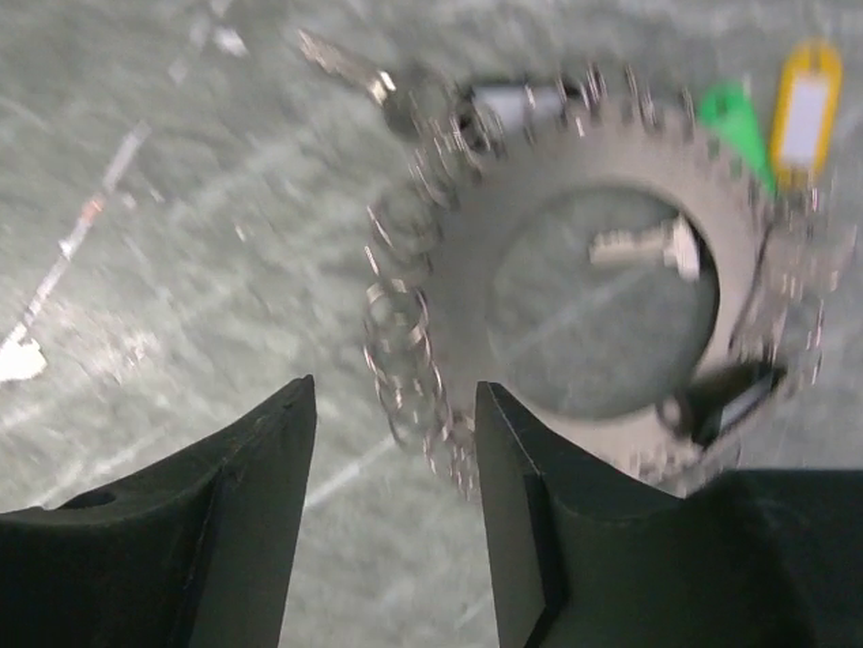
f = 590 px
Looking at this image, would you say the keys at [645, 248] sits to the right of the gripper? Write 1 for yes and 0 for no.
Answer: 1
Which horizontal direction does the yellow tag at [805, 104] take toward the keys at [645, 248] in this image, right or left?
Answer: left
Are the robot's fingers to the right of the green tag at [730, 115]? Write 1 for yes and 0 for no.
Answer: 0
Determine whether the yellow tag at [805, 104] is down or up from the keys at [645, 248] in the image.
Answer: up
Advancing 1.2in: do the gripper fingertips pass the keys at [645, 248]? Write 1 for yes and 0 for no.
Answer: 0
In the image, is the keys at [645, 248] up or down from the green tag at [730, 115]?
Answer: down
